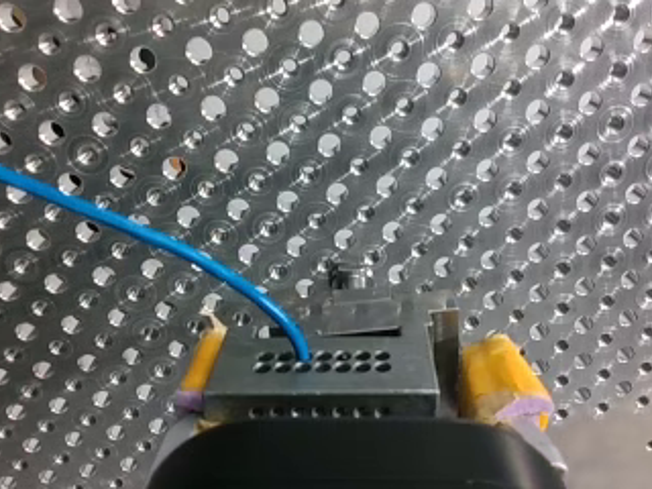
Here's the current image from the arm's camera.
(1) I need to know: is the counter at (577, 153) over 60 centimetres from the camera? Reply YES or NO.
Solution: NO
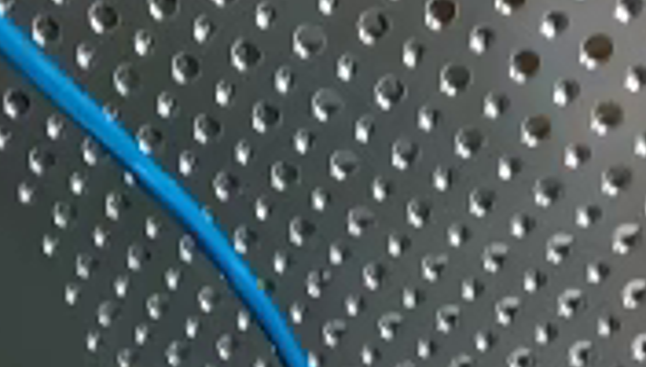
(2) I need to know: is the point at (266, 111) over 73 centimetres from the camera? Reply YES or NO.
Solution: NO
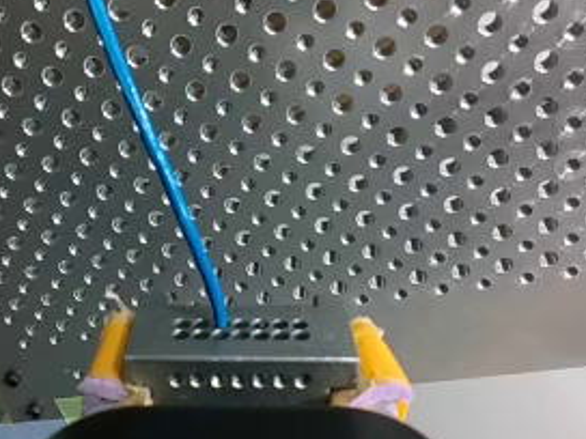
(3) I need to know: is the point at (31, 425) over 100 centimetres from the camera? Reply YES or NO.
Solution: NO
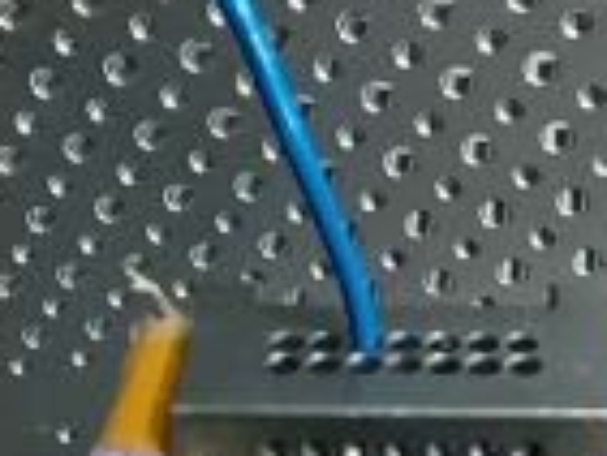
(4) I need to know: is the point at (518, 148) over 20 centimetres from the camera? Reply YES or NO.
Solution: YES
